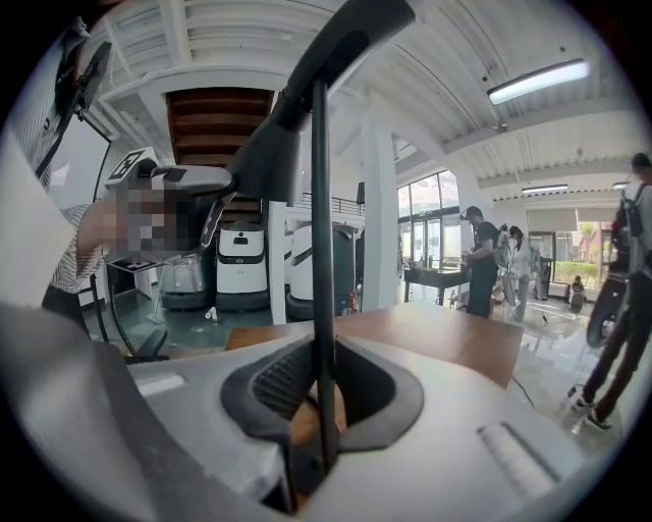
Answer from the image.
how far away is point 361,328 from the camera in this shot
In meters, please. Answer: 0.56 m
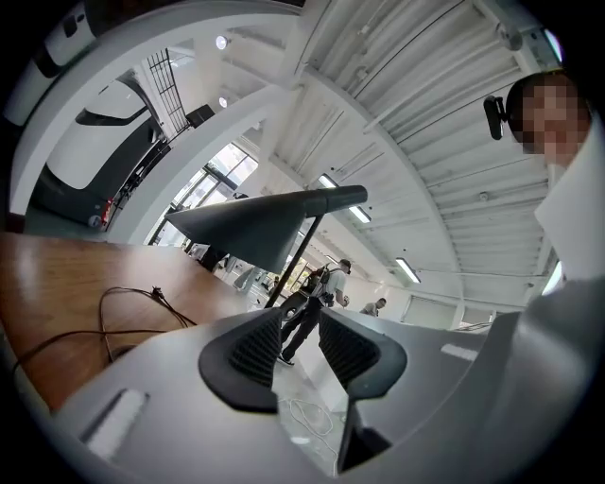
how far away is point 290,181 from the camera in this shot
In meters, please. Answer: 3.01 m
